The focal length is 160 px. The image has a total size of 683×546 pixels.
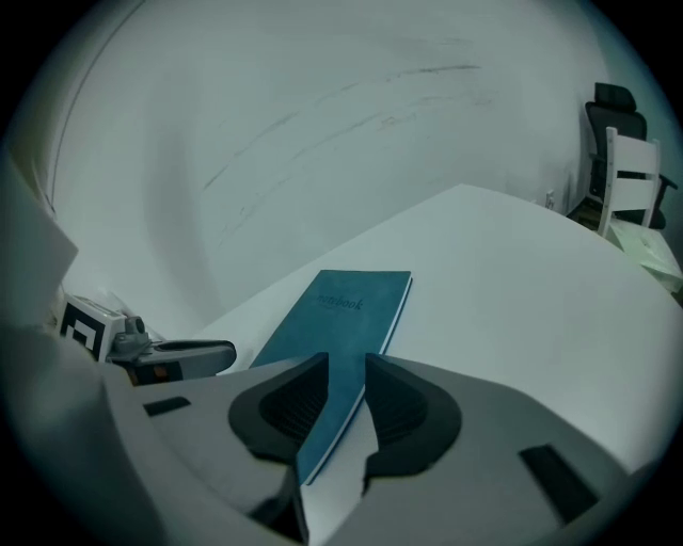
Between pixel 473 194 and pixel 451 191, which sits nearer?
pixel 473 194

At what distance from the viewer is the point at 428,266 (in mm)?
177

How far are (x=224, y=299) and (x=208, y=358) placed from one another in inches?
23.34

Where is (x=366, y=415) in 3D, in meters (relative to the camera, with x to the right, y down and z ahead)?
(0.018, 0.108, 0.099)

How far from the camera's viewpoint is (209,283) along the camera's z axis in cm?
53.9

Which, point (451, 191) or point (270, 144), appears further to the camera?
point (270, 144)

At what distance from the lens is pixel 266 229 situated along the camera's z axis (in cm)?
46.5

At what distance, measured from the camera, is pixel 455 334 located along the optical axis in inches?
4.39

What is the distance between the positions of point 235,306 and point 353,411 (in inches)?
27.66

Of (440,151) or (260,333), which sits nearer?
(260,333)

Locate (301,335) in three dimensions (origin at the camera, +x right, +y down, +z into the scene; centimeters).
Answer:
(-4.3, 6.4, 15.7)

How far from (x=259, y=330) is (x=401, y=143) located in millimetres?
571

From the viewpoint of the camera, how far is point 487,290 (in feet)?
0.391

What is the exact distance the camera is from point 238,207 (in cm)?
41.6

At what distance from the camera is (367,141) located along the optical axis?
364 mm

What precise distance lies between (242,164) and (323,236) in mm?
319

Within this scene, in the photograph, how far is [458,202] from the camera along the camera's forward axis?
0.236 metres
